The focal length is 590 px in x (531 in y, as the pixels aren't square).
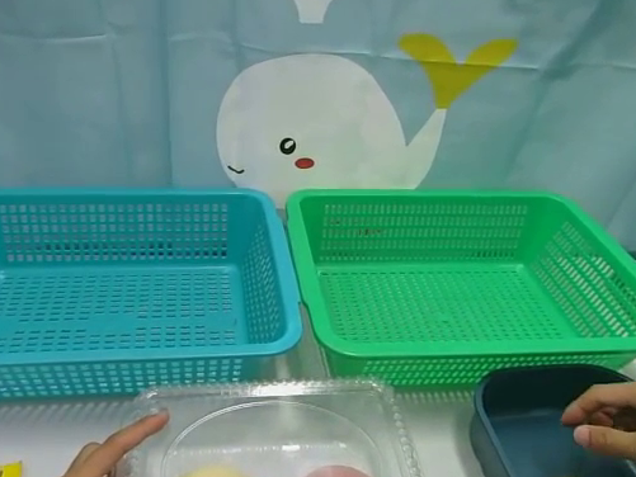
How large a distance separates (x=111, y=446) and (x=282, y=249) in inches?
10.35

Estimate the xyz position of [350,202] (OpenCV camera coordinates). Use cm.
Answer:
(3.7, -4.7, 69.2)

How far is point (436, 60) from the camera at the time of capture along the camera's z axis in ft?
1.957

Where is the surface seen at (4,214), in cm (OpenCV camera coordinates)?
(-34.4, -2.9, 61.8)

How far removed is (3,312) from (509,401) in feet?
1.830

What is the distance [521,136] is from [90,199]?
1.622ft

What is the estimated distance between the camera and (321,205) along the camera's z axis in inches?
26.99

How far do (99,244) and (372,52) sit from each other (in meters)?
0.385

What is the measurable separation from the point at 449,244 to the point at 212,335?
33.3cm

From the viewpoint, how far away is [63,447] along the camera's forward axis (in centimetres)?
49.8

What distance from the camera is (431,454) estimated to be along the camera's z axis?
0.554 metres

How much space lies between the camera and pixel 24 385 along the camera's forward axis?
510 millimetres

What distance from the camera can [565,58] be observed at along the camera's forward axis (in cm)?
63.0

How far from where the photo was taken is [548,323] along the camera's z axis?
69.0cm

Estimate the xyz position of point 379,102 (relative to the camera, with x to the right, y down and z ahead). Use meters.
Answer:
(0.065, -0.161, 0.626)

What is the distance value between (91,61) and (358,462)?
18.90 inches

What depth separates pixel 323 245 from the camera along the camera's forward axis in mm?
723

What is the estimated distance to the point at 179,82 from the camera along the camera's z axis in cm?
57.8
